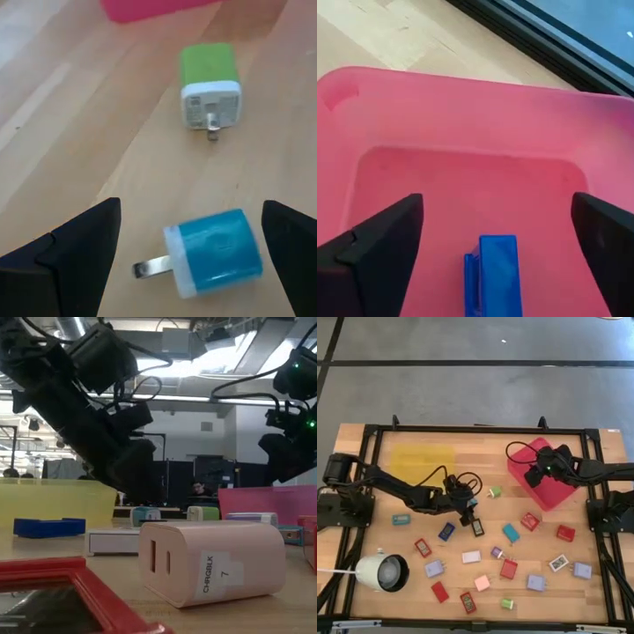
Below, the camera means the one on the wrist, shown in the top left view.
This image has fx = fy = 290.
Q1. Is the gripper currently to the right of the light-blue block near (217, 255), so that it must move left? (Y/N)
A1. N.

